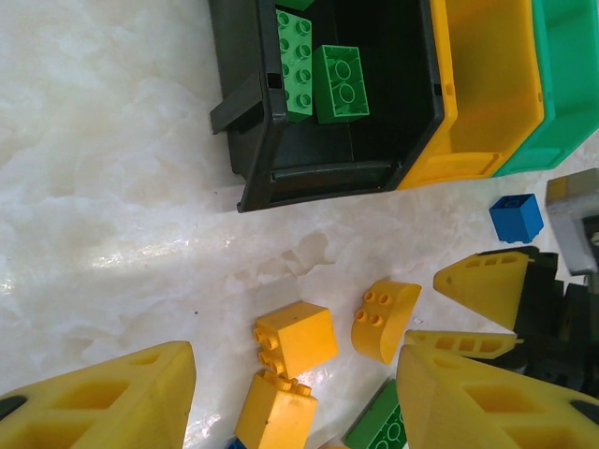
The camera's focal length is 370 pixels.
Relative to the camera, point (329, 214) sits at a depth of 27.5 centimeters.
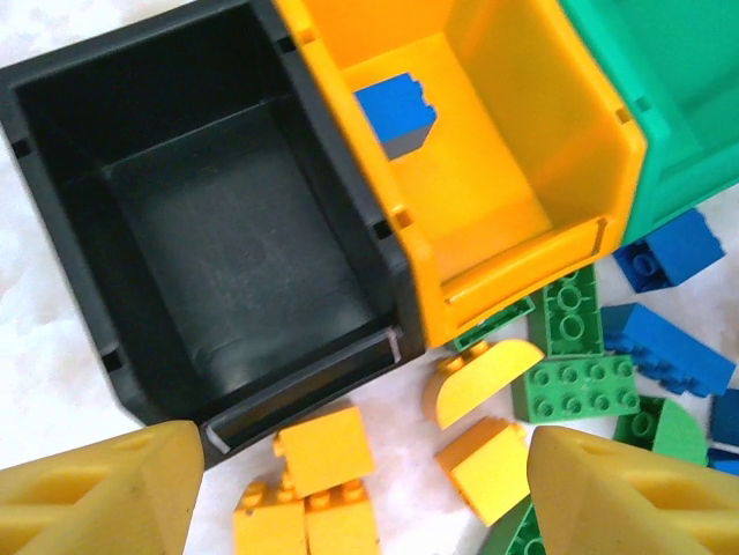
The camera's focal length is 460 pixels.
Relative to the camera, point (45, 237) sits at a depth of 24.3 centimeters.
